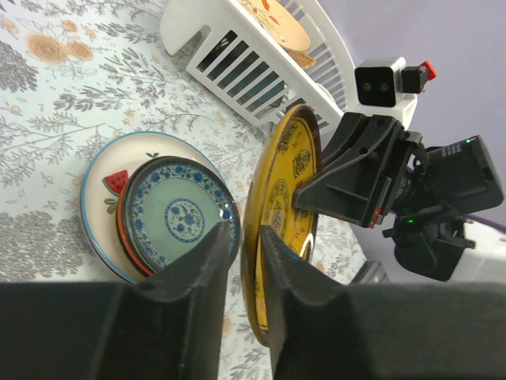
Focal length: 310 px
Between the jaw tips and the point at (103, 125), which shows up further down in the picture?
The jaw tips are further down in the picture.
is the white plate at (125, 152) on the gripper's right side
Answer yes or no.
No
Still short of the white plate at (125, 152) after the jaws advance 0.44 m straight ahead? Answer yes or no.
No
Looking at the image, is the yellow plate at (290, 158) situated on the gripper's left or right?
It's right for the yellow plate at (290, 158).
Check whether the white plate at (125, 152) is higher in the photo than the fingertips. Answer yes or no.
Yes.
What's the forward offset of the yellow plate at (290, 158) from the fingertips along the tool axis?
7.9 cm.
